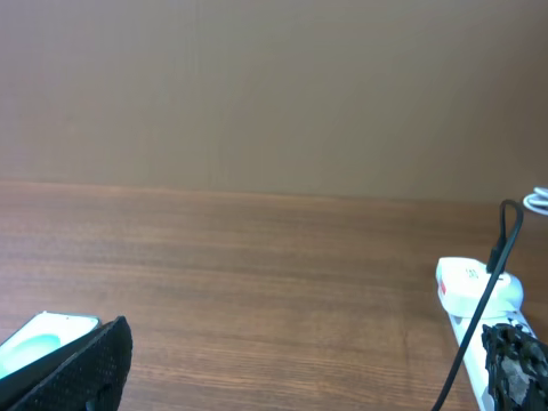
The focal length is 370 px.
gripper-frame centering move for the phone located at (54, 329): 23.7 centimetres to the left; 17.4 centimetres down.
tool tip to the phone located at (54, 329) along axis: 18.6 centimetres.
